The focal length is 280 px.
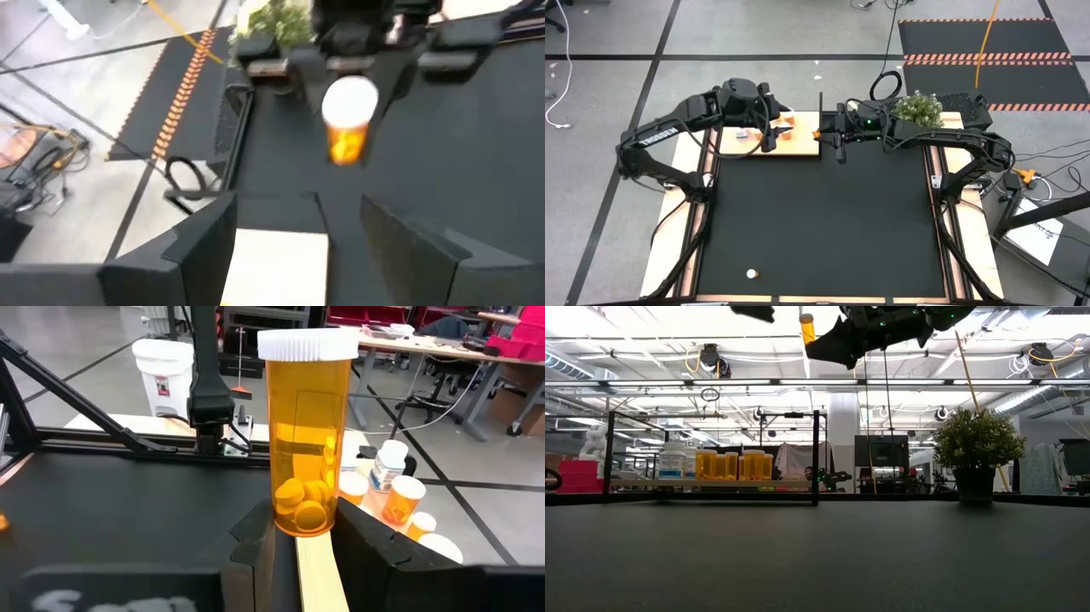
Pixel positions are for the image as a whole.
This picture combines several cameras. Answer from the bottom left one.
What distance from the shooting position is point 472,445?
2.502m

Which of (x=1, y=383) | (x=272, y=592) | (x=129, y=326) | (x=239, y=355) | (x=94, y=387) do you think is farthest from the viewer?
(x=129, y=326)

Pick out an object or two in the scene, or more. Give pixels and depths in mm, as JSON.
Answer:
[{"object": "orange bottle", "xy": [308, 429], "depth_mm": 79}]

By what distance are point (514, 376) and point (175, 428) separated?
347.9 cm

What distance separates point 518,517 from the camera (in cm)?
177.6

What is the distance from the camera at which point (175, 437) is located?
609 mm

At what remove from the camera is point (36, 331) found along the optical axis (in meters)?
3.778

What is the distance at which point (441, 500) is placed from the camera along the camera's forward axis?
1.833 meters

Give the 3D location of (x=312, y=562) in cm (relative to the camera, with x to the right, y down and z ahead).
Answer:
(5.0, 13.2, 35.4)

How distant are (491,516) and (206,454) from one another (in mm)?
1976

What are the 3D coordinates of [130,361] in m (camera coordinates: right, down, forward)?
(-1.776, -1.228, 3.402)

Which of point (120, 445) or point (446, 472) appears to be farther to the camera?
point (446, 472)

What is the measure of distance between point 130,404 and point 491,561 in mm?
2877

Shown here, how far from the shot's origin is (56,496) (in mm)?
459

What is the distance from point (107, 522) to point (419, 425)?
2907mm

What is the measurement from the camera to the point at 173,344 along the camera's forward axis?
213.2 cm

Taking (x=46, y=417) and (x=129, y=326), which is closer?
(x=46, y=417)

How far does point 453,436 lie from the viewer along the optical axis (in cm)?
262.8
